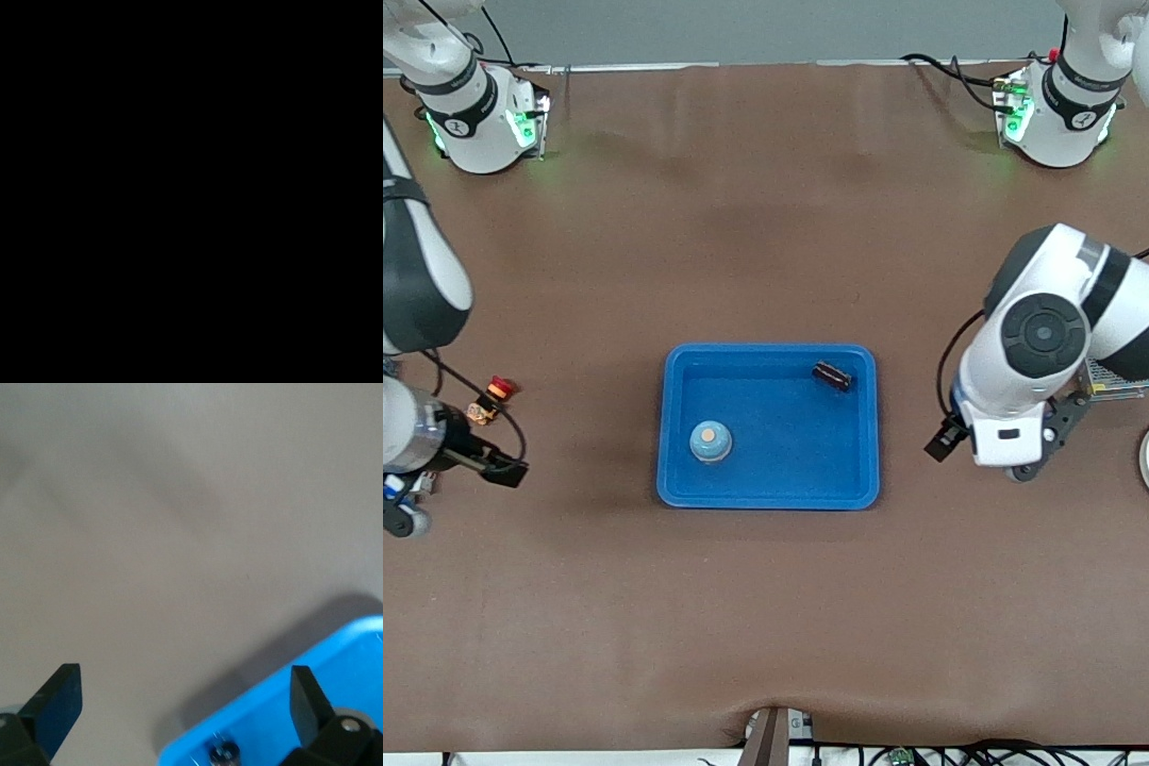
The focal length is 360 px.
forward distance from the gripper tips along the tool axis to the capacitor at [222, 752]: 151 millimetres
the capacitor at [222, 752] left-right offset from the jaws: 23 millimetres to the right
